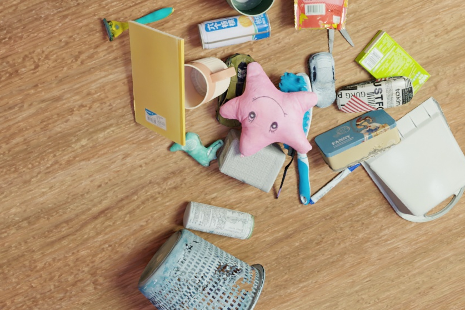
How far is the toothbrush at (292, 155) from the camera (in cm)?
107.8
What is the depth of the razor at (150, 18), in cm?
95.0
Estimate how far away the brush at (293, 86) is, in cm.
107.8
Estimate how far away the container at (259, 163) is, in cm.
105.7
